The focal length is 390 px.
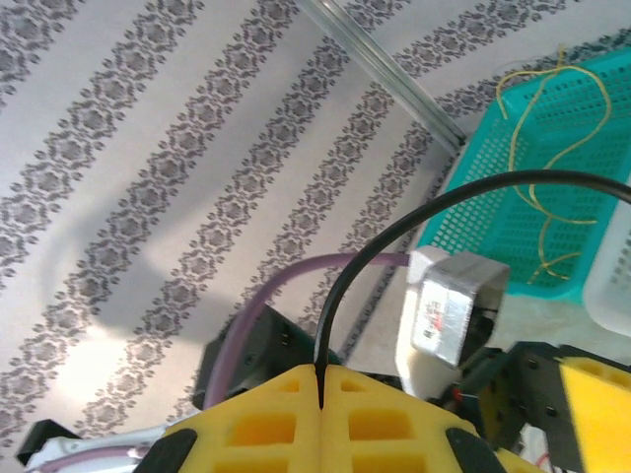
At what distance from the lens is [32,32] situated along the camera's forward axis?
57.1 cm

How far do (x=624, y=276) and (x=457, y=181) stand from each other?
29.6cm

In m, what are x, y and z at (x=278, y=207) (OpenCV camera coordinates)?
(-0.073, -0.065, 0.762)

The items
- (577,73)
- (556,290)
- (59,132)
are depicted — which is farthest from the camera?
(59,132)

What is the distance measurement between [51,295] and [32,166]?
204mm

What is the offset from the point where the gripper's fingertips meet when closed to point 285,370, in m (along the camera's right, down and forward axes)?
(-0.016, 0.030, 0.102)

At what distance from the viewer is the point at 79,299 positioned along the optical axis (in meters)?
0.632

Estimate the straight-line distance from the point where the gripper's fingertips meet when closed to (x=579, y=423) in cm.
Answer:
17.1

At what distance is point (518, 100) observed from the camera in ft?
2.080

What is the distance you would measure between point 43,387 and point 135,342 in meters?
0.149

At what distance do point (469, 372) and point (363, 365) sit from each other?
0.550 metres

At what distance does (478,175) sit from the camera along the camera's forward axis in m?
0.638

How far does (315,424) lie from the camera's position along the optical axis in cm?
6.5

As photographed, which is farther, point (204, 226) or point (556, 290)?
point (204, 226)

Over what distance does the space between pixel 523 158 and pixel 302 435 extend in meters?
0.719

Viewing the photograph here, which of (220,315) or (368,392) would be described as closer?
(368,392)

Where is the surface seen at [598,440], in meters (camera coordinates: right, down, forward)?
(0.136, 0.096, 0.185)

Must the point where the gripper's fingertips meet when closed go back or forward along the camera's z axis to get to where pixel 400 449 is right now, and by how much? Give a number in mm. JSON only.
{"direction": "back", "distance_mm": 35}

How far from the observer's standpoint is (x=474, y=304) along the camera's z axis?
0.156 m

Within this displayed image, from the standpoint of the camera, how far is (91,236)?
63.1 cm

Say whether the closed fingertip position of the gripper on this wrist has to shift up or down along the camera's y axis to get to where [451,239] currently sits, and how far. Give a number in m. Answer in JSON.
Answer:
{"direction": "up", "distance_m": 0.036}

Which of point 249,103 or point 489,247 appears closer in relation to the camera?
point 489,247

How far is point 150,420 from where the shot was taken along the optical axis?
69.7 centimetres

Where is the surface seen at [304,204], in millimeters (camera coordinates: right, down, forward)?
(-23, -73, 783)

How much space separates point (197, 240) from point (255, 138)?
21.9 centimetres

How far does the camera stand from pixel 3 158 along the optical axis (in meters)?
0.572

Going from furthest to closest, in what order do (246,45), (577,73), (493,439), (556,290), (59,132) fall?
(246,45)
(59,132)
(577,73)
(556,290)
(493,439)
